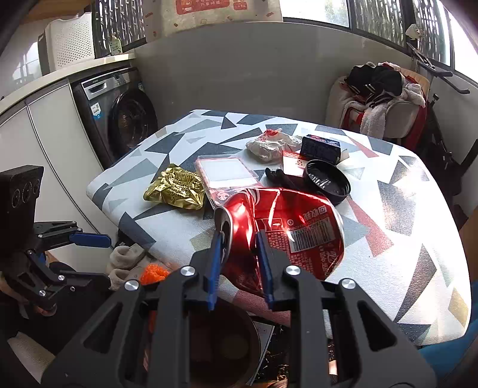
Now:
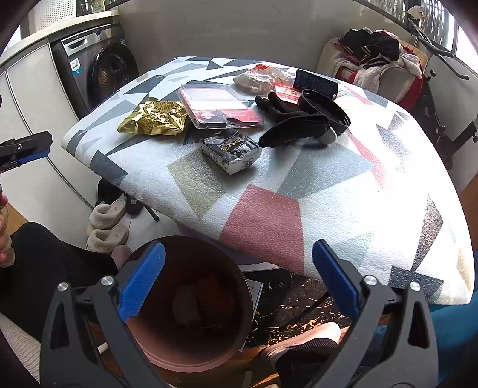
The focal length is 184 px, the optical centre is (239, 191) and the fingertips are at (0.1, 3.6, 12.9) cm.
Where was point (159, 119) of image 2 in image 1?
[180, 192]
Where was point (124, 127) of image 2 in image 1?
[149, 196]
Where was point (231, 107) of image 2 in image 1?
[243, 184]
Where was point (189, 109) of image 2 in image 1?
[207, 187]
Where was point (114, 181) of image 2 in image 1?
[143, 245]
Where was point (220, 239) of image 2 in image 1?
[233, 302]
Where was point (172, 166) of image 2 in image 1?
[194, 240]
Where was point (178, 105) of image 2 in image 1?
[197, 180]
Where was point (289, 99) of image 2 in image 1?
[296, 169]
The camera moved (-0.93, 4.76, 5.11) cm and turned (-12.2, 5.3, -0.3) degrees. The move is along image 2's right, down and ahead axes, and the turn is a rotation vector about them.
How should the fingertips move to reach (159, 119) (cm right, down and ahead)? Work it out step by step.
Same point in image 1: (180, 192)
Lens distortion: too large to triangulate
Depth ≈ 25.5 cm
Right of the camera ≈ -12.6 cm
Down from the camera ≈ -11.4 cm
From the fingertips = (right, down, depth) - fingertips = (-12.6, -11.4, 25.5) - (0.1, 3.6, 12.9) = (-12.7, -15.0, 12.6) cm
Would the fingertips close on that exact spot? no
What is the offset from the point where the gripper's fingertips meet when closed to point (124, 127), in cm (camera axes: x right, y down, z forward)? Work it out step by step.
Same point in image 1: (149, 196)
Lens distortion: too large to triangulate
Depth ≈ 24.7 cm
Right of the camera ≈ -18.8 cm
Down from the camera ≈ -10.5 cm
From the fingertips = (right, down, depth) - fingertips = (-18.8, -10.5, 24.7) - (0.1, 3.6, 12.9) = (-18.9, -14.1, 11.8) cm
Would the fingertips close on that exact spot? no
